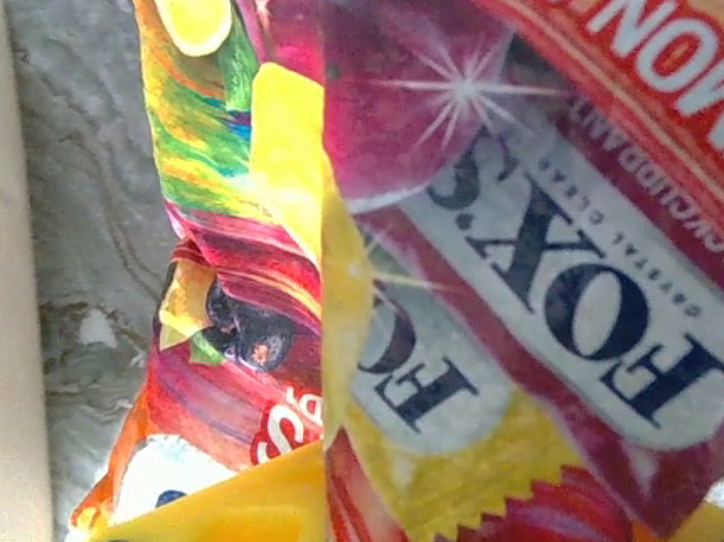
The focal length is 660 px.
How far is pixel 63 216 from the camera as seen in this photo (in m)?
0.324

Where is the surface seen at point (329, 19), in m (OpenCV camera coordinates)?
(-0.003, -0.023, 0.060)

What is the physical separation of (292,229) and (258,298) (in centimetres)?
1.6

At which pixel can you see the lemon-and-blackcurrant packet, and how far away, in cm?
[603,236], 4.8 cm

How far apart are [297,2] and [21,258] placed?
0.254 metres

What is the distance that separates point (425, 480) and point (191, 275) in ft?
0.226

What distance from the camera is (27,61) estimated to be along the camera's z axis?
1.067ft

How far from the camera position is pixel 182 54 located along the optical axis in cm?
9.4

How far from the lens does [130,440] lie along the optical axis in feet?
0.409

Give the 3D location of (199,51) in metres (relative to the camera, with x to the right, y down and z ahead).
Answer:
(-0.022, -0.030, 0.090)

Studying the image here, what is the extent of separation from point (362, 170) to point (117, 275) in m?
0.283

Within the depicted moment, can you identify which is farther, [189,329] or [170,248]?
[170,248]

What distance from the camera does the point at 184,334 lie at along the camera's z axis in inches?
4.44

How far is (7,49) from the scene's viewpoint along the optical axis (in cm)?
31.9

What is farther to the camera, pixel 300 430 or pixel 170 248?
pixel 170 248

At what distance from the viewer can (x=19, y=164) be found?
294 millimetres

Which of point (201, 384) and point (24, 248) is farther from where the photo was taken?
point (24, 248)

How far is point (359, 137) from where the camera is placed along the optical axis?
5.7 centimetres
